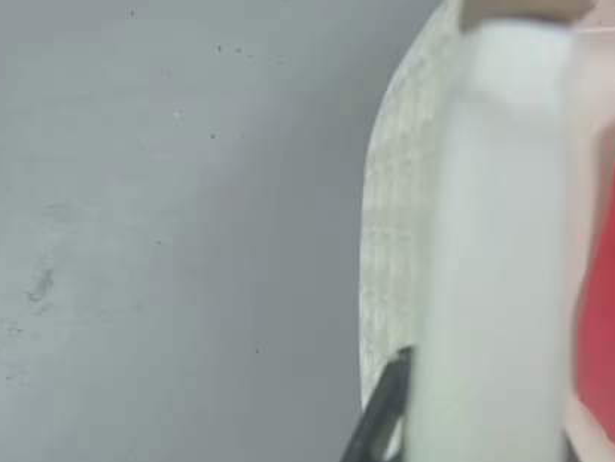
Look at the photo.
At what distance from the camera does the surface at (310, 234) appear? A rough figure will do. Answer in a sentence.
Along the camera's viewing axis, the surface at (310, 234) is 0.44 meters out.

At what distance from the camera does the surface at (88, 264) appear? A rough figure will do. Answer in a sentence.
Along the camera's viewing axis, the surface at (88, 264) is 0.44 meters out.

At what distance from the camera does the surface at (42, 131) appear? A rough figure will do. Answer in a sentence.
Along the camera's viewing axis, the surface at (42, 131) is 0.44 meters out.

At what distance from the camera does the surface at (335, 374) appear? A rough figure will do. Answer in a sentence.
Along the camera's viewing axis, the surface at (335, 374) is 0.45 meters out.

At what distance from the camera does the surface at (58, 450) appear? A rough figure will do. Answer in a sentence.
Along the camera's viewing axis, the surface at (58, 450) is 0.44 meters out.

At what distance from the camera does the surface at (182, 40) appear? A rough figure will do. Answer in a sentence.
Along the camera's viewing axis, the surface at (182, 40) is 0.44 meters out.

